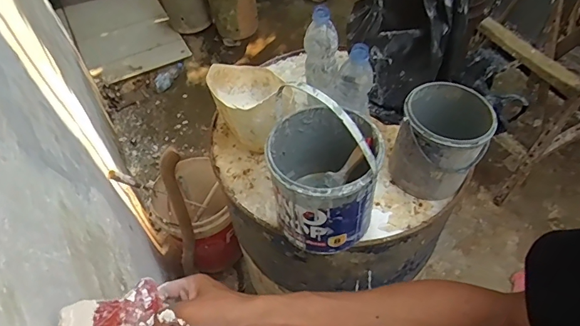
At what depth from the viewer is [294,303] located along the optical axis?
1.383ft

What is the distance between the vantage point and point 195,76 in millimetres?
2681

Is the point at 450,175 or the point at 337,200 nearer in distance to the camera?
the point at 337,200

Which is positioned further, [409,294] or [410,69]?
[410,69]

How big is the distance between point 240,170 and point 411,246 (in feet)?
1.270

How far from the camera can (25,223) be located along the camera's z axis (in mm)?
558

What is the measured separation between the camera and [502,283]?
5.395ft

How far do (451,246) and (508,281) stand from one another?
32.3 cm

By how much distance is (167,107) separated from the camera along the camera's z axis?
8.190ft

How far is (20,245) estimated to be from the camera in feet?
1.676

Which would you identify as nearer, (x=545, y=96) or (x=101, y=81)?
(x=545, y=96)

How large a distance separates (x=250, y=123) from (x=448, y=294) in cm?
52.7

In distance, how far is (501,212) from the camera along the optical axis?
1951 mm

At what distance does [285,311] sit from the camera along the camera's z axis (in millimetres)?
417

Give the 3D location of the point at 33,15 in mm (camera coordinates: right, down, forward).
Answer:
(-1050, -604, 1727)

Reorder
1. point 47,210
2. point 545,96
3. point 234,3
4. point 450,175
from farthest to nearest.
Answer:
point 234,3
point 545,96
point 450,175
point 47,210

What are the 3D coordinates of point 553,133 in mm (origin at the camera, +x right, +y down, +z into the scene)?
(1039, -115, 1665)

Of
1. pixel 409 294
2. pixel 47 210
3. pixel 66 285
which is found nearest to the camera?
pixel 409 294

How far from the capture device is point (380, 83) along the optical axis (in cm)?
96.8

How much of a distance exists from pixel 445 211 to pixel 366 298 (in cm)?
47.1

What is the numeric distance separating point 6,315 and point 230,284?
141.0 cm

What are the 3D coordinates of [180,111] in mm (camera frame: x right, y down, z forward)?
(-643, -299, 2468)

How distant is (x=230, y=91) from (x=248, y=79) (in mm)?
52
